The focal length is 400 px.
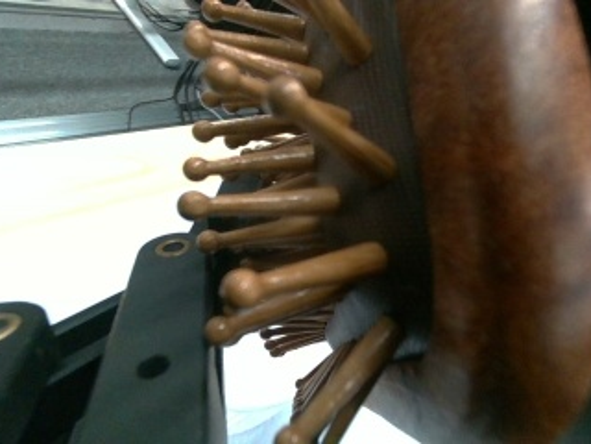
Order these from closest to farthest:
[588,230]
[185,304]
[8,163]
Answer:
[588,230]
[185,304]
[8,163]

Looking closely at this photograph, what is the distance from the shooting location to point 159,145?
0.435 meters

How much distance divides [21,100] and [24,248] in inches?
43.53

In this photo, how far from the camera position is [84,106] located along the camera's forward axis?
1.270 meters

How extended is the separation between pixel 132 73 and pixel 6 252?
1.352 meters

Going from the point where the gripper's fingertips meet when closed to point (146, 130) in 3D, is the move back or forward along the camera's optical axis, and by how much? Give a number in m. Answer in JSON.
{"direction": "forward", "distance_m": 0.336}

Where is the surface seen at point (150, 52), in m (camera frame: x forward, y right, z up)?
(1.593, -0.562, 0.659)

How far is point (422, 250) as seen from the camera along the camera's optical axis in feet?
0.202

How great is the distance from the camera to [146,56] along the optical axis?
1.572 m

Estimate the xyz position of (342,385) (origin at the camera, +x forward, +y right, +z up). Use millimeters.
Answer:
(67, 8, -28)

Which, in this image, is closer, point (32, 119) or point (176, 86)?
point (32, 119)

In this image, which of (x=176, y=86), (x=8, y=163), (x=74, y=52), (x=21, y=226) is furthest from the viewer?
(x=176, y=86)

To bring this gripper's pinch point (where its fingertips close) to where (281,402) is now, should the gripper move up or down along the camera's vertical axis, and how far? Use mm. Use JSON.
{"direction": "down", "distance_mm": 138}

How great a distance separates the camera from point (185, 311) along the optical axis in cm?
6.9

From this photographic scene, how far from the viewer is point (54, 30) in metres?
1.404

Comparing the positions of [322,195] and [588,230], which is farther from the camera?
[322,195]

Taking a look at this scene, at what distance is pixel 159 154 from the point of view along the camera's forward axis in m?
0.427

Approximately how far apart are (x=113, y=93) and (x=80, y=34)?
29.9cm

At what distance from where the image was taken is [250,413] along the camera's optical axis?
0.283 metres

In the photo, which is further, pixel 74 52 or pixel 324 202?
pixel 74 52

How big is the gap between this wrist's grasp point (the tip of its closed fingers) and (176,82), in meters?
1.615

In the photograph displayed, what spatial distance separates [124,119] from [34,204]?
3.564 feet

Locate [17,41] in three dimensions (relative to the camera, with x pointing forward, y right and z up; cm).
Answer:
(129.4, -86.2, 56.1)

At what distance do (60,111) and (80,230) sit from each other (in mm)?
1081

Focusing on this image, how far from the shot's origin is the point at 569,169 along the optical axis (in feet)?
0.144

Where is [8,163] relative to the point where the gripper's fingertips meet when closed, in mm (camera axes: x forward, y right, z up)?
(243, -252, 44)

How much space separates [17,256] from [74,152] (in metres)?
0.127
